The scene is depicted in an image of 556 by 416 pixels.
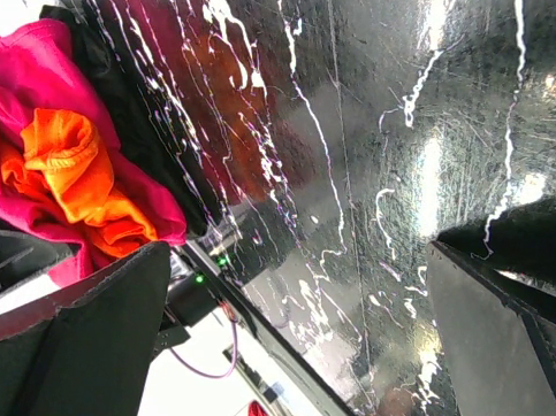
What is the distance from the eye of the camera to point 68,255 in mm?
376

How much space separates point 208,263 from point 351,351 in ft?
1.17

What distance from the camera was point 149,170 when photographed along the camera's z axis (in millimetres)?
410

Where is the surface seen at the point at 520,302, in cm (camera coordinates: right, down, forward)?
(4.9, 1.9, 8.8)

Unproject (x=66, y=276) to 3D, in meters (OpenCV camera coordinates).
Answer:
(-0.184, 0.059, 0.403)

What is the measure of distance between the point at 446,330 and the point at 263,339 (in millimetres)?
515

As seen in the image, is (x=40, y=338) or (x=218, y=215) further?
(x=218, y=215)

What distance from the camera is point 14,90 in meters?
0.35

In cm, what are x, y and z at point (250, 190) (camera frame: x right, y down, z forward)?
(-1.7, -1.1, 27.6)

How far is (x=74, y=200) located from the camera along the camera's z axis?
35.2 centimetres

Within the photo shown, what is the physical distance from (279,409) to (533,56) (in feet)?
3.63

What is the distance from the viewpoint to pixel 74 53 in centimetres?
35.3

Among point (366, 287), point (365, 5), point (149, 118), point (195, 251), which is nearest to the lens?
point (365, 5)

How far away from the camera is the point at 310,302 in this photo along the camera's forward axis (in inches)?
12.61

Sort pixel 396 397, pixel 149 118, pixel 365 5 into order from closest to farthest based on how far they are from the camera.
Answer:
pixel 365 5 < pixel 396 397 < pixel 149 118

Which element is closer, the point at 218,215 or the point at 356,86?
the point at 356,86

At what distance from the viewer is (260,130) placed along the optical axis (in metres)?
0.21

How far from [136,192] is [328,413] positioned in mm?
345

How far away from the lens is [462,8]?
87 mm

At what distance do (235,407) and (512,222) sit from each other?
8.984 feet

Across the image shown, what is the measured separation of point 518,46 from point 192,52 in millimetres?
168

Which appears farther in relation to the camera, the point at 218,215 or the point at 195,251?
the point at 195,251

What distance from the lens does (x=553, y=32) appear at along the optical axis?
0.247 feet
